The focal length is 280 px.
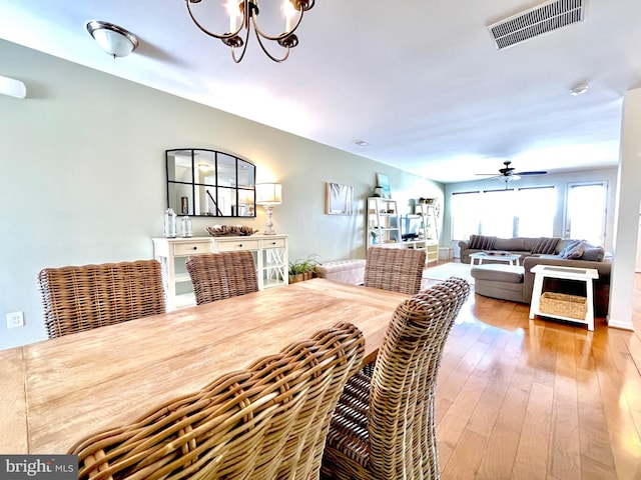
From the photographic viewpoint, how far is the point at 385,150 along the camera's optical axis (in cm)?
495

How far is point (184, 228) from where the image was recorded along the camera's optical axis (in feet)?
9.63

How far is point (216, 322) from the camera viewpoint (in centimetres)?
122

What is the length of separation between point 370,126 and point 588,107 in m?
2.39

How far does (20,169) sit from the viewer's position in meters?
2.12

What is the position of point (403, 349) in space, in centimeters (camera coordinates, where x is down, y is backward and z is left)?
(29, -74, -22)

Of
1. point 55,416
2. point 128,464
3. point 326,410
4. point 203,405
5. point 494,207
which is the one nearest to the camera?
point 128,464

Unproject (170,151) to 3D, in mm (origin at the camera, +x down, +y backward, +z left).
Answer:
(-918, -2871, 1551)

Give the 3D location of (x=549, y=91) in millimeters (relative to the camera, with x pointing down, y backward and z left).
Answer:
(-1438, -2680, -2213)

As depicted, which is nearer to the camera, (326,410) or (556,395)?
(326,410)

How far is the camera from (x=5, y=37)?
2.00m

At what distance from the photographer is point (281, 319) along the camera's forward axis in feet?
4.13

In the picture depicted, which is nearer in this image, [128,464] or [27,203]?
[128,464]

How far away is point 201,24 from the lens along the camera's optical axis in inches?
70.6

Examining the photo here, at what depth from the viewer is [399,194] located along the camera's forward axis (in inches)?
266

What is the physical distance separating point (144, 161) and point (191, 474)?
307 cm

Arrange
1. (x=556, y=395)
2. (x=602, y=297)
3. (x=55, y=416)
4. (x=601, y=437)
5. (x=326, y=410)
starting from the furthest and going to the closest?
(x=602, y=297) > (x=556, y=395) > (x=601, y=437) > (x=55, y=416) > (x=326, y=410)

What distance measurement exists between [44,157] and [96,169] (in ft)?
1.08

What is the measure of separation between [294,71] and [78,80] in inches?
71.8

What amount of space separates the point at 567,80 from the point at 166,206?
3.98 metres

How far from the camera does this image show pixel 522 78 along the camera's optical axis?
2447 millimetres

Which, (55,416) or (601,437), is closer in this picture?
(55,416)

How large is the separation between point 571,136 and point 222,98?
16.1 feet
